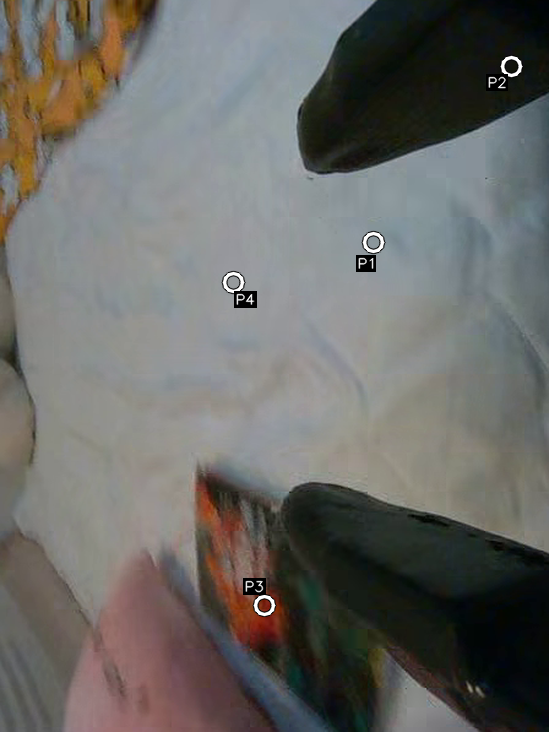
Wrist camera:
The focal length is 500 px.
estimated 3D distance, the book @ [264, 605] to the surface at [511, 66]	390 mm.
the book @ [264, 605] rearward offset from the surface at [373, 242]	74 mm.
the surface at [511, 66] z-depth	69 mm.
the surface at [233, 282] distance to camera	413 mm.
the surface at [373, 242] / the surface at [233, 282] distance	140 mm.
